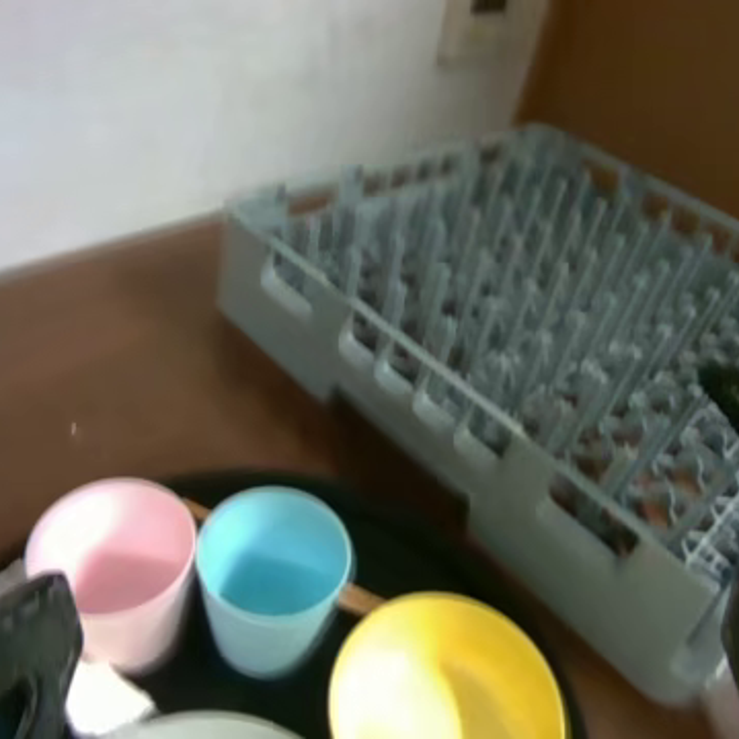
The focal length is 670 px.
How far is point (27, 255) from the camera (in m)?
0.611
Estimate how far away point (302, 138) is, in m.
0.811
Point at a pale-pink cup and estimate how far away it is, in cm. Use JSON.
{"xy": [115, 565], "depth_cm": 36.0}
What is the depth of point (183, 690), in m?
0.358
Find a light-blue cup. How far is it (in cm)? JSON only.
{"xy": [274, 575], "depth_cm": 40.5}
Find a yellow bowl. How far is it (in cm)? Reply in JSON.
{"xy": [446, 670], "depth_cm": 38.0}
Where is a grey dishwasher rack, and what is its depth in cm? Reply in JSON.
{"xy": [528, 308], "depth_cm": 67.7}
